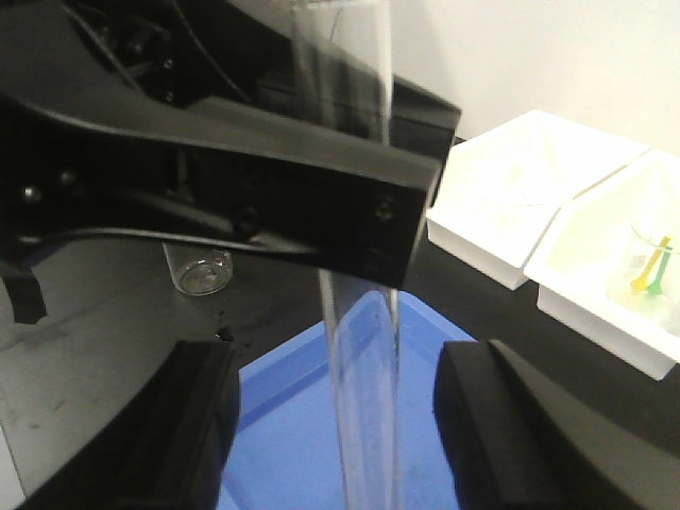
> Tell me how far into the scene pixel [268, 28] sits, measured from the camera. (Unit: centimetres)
approximately 14.0 cm
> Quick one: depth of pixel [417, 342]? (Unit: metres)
approximately 0.526 m
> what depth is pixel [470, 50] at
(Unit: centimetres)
approximately 83.8 cm
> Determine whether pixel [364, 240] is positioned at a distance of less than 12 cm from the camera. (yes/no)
yes
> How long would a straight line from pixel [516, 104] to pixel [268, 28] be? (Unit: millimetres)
approximately 745 mm
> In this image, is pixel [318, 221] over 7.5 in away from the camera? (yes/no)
no
